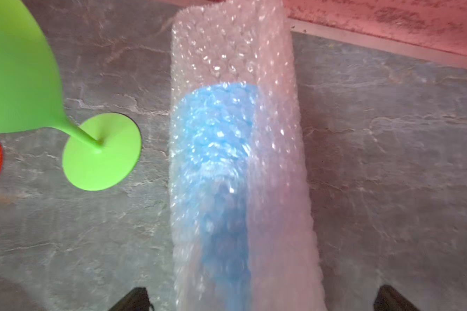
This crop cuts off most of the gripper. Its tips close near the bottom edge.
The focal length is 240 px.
Q1. Before approaching the lone green goblet seen at x=102, y=150, how far must I move horizontally and vertically to be lined up? No need to be exact.
A1. 149 mm left, 3 mm up.

Q2. State whether the blue goblet seen at x=216, y=134 appears left or right of the gripper.
A2. Left.

Q3. How far does the TCP still need to travel forward to reach the level of the blue goblet seen at x=216, y=134? No need to be exact.
A3. 59 mm.

Q4. How much lateral travel brings the tool tip in line with the roll seen at x=274, y=200? No need to be exact.
A4. 8 mm right.

Q5. How far away along the pointing direction is the lone green goblet seen at x=102, y=150 from the gripper fingertips? No need to be exact.
A5. 144 mm.

Q6. find the forward offset of the roll seen at x=274, y=200 from the fingertips along the gripper's axis
No need to be exact.
A6. 41 mm.

